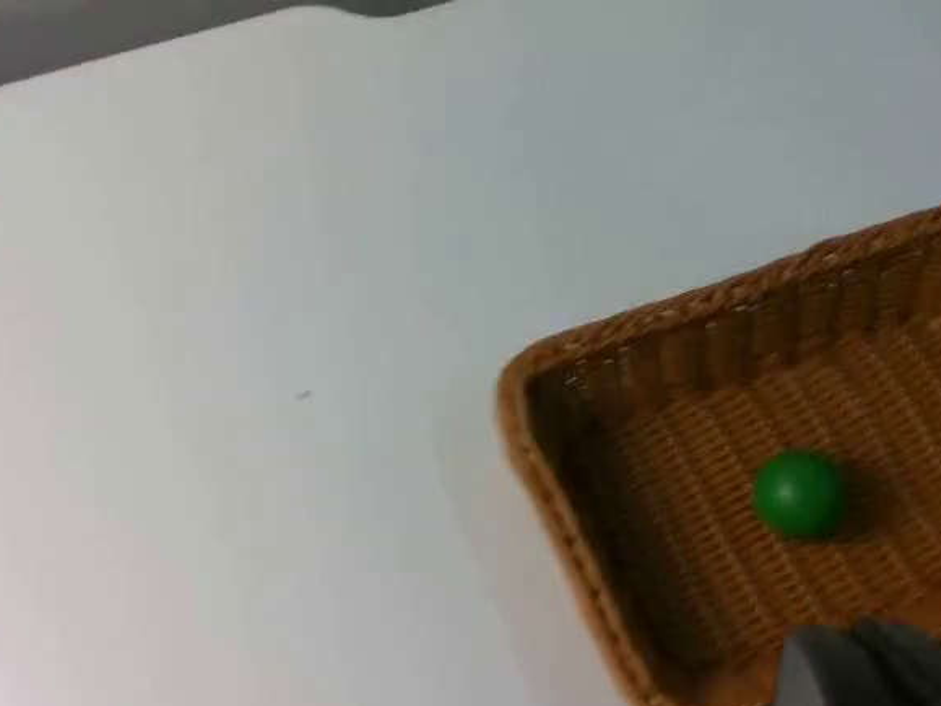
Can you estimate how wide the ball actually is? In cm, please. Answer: 4.2 centimeters wide.
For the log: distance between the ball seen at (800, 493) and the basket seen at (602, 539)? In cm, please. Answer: Roughly 9.6 centimeters.
